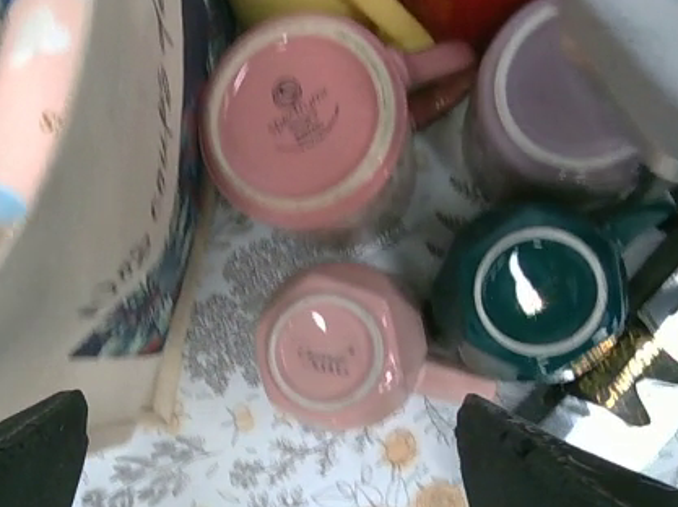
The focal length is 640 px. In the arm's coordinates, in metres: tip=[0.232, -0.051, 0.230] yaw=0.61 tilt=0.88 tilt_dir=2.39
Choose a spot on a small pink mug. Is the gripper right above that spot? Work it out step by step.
Small pink mug: at (343, 348)
Going straight down, the gripper lands at: (337, 367)
Gap right in the image ≈ 0.002 m
Gap up in the image ≈ 0.008 m
Image right, in the arm's axes = (cos(yaw), sin(yaw)) = (cos(0.61), sin(0.61)) = (0.820, 0.573)
Image up, in the arm's axes = (-sin(yaw), cos(yaw)) = (-0.573, 0.820)
Move = gap right * image right + gap up * image up = 0.002 * (0.820, 0.573) + 0.008 * (-0.573, 0.820) = (-0.003, 0.008) m
Goal = tip + move = (0.232, -0.051) + (-0.003, 0.008) = (0.229, -0.043) m
Distance to move = sqrt((-0.003)^2 + 0.008^2) = 0.009 m
Lined up (within 0.02 m)? 0.009 < 0.02, so yes
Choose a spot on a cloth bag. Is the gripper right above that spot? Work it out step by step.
Cloth bag: at (80, 303)
Going straight down, the gripper lands at: (337, 367)
Gap right in the image ≈ -0.068 m
Gap up in the image ≈ 0.025 m
Image right, in the arm's axes = (cos(yaw), sin(yaw)) = (cos(0.61), sin(0.61)) = (0.820, 0.573)
Image up, in the arm's axes = (-sin(yaw), cos(yaw)) = (-0.573, 0.820)
Move = gap right * image right + gap up * image up = -0.068 * (0.820, 0.573) + 0.025 * (-0.573, 0.820) = (-0.070, -0.018) m
Goal = tip + move = (0.232, -0.051) + (-0.070, -0.018) = (0.162, -0.069) m
Distance to move = sqrt((-0.070)^2 + (-0.018)^2) = 0.072 m
Lined up (within 0.02 m)? 0.072 >= 0.02, so no
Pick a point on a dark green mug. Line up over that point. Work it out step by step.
Dark green mug: at (527, 299)
Going straight down, the gripper lands at: (337, 367)
Gap right in the image ≈ 0.071 m
Gap up in the image ≈ 0.028 m
Image right, in the arm's axes = (cos(yaw), sin(yaw)) = (cos(0.61), sin(0.61)) = (0.820, 0.573)
Image up, in the arm's axes = (-sin(yaw), cos(yaw)) = (-0.573, 0.820)
Move = gap right * image right + gap up * image up = 0.071 * (0.820, 0.573) + 0.028 * (-0.573, 0.820) = (0.042, 0.064) m
Goal = tip + move = (0.232, -0.051) + (0.042, 0.064) = (0.274, 0.013) m
Distance to move = sqrt(0.042^2 + 0.064^2) = 0.077 m
Lined up to begin with (within 0.02 m)? 0.077 >= 0.02, so no
